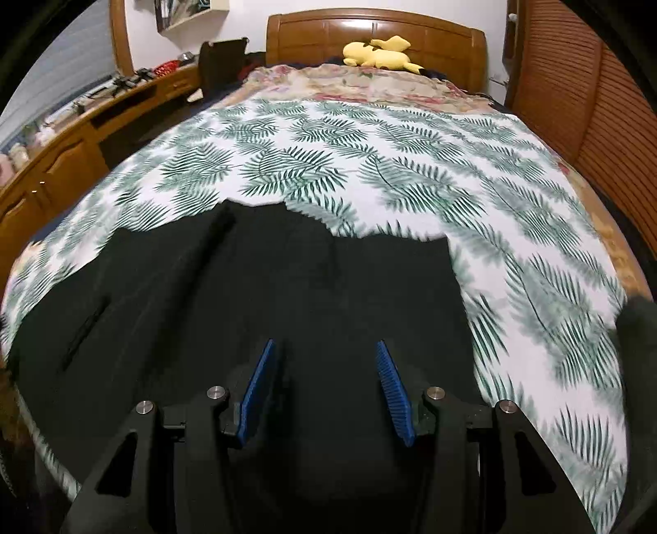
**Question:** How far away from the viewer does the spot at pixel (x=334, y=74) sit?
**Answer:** Around 1.095 metres

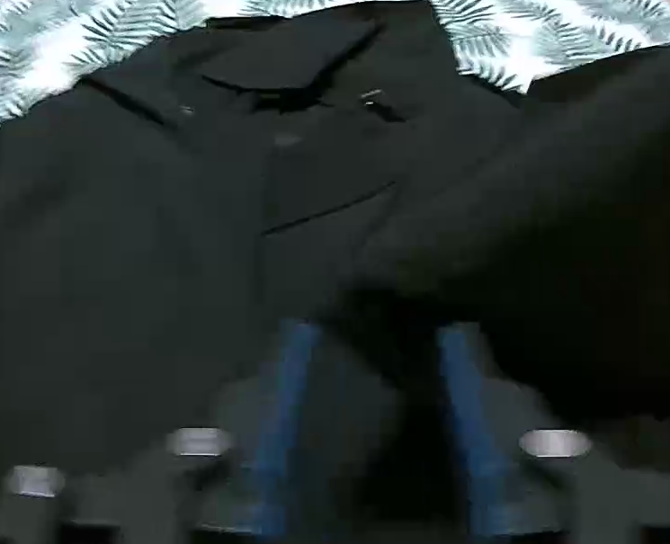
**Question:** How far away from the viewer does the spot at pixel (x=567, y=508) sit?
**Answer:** Around 0.069 metres

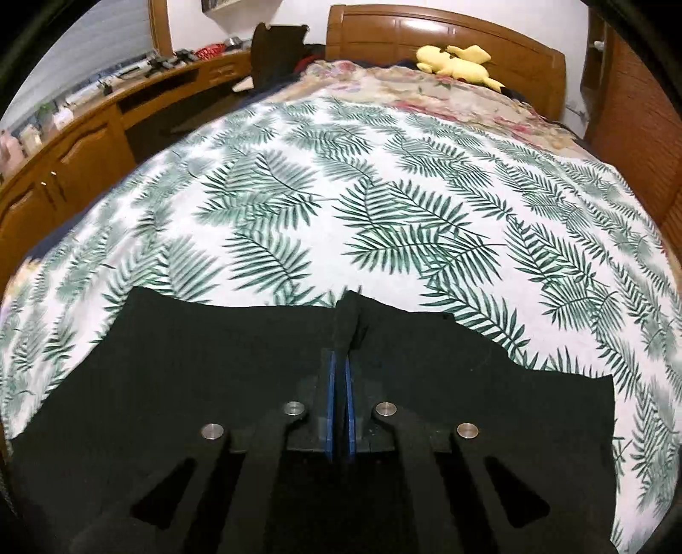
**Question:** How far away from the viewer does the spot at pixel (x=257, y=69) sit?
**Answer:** Around 0.838 metres

